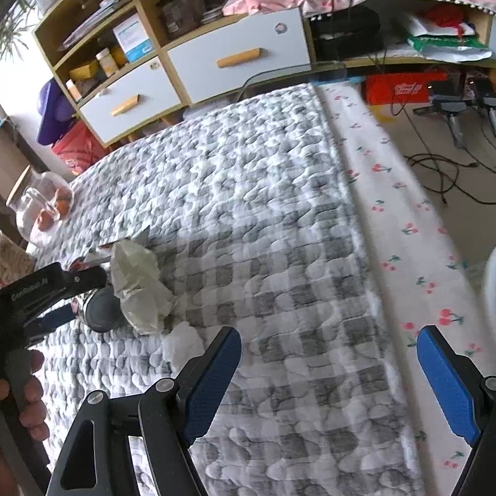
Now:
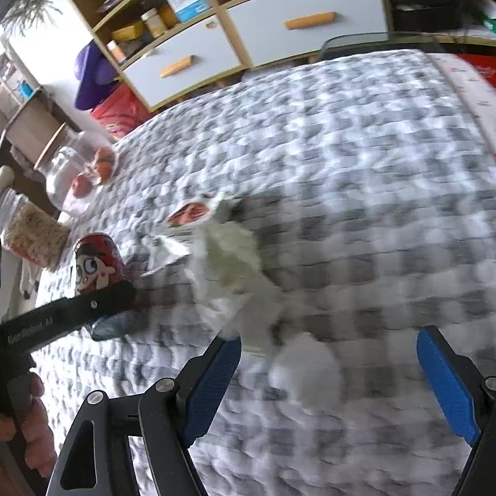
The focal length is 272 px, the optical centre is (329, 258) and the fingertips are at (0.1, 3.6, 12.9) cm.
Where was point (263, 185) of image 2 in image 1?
[170, 218]
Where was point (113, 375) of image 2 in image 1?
[71, 370]
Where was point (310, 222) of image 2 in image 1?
[195, 244]
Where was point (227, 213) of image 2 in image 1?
[145, 240]
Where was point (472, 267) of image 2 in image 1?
[304, 267]
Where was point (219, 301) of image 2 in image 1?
[122, 295]
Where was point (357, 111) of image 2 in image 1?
[242, 151]
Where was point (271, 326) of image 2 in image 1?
[163, 318]
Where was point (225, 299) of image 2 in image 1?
[125, 293]
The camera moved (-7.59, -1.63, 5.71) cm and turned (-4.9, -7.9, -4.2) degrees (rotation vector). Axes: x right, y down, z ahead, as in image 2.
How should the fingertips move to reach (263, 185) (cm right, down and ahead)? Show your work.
In image 1: (170, 218)
Lens distortion: too large to triangulate
Depth: about 20.9 cm
Right of the camera: about -5.3 cm
Down from the camera: about -5.9 cm
From the fingertips = (right, down, depth) - fingertips = (-5.3, -5.9, 20.9) - (0.1, 3.6, 12.9) = (-5.4, -9.5, 8.0) cm
Between the fingers? no
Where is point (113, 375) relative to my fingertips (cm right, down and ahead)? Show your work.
In image 1: (71, 370)
Lens distortion: too large to triangulate
Depth: about 16.6 cm
Right of the camera: about -19.1 cm
Down from the camera: about 10.3 cm
From the fingertips = (right, down, depth) - fingertips = (-19.1, 10.3, 16.6) - (0.1, 3.6, 12.9) = (-19.2, 6.7, 3.7) cm
Between the fingers? no
